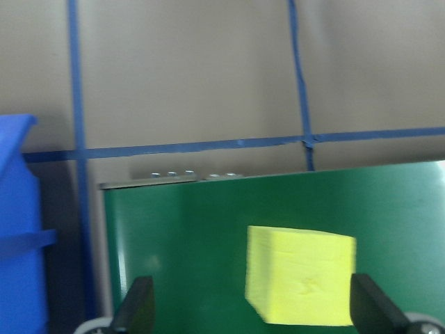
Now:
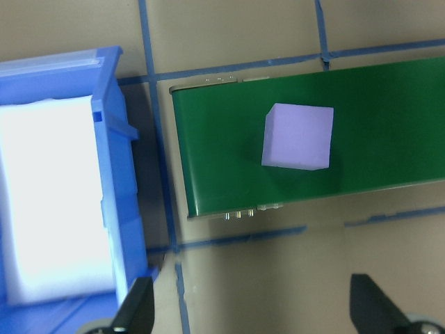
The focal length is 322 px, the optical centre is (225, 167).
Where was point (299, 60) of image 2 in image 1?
[276, 142]
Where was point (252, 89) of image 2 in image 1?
[218, 191]
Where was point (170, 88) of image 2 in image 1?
[101, 185]
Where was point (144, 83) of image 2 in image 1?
[70, 162]
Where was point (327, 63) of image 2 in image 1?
[310, 149]
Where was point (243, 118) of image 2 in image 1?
[203, 232]
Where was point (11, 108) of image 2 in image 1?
out of view
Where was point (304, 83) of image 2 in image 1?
[288, 187]
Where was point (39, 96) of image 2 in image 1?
out of view
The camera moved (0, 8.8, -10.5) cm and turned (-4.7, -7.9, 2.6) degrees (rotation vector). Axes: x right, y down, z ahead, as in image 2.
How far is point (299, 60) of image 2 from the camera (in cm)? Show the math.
Same point in image 1: (276, 142)
Lens distortion: small
Without the rotation = (276, 142) rotated by (4.7, 7.9, -2.6) degrees = (322, 110)
Shift in y = 110 − 60 = 50 px
Pixels from centre = 110 − 167 = -57 px
Depth = (focal length × move down − pixels from centre × move ahead) ÷ shift = (322 × 8.8 − (-57) × (-10.5)) ÷ 50 = (2833.6 − 598.5) ÷ 50 = 2235.1 ÷ 50 = 44.7 cm
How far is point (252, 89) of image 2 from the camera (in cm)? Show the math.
Same point in image 1: (218, 191)
Lens distortion: small
Without the rotation = (218, 191) rotated by (4.7, 7.9, -2.6) degrees = (263, 164)
Shift in y = 164 − 89 = 75 px
Pixels from centre = 164 − 167 = -3 px
Depth = (focal length × move down − pixels from centre × move ahead) ÷ shift = (322 × 8.8 − (-3) × (-10.5)) ÷ 75 = (2833.6 − 31.5) ÷ 75 = 2802.1 ÷ 75 = 37.4 cm
